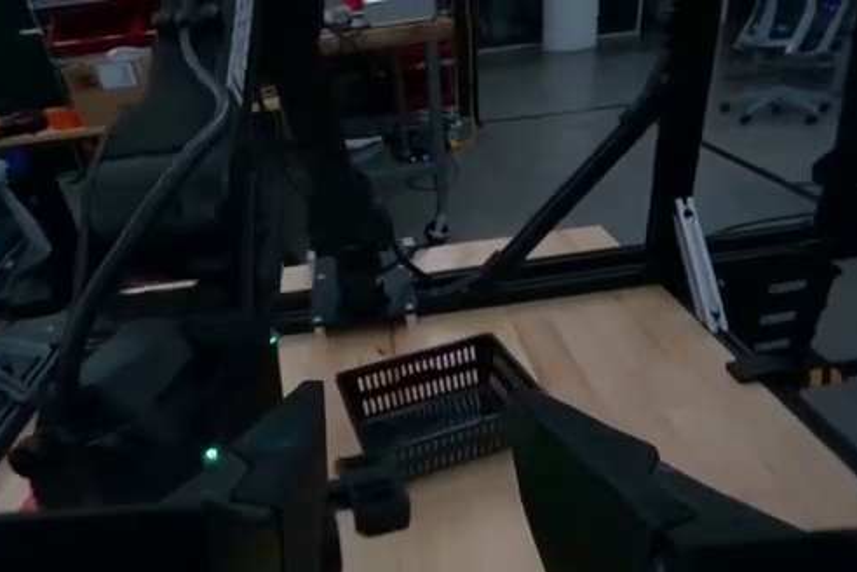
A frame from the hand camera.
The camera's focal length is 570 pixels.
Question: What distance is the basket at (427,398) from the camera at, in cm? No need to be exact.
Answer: Somewhere near 54 centimetres.

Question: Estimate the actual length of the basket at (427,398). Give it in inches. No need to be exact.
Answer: It measures roughly 7 inches.

